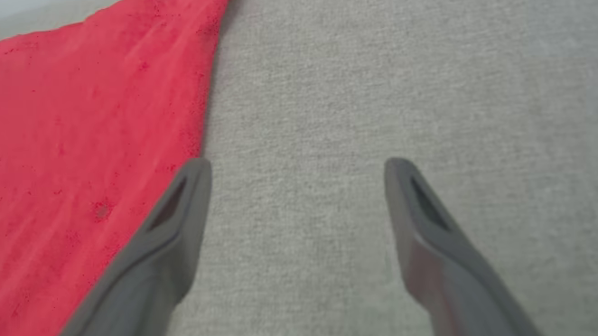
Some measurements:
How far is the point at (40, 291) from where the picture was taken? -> Close to 0.195m.
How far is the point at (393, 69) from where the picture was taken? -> Close to 0.212m.
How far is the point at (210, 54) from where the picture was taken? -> Close to 0.248m.
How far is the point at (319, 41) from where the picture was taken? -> Close to 0.236m.
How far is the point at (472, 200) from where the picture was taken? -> Close to 0.169m.
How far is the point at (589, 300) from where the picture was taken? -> Close to 0.144m.
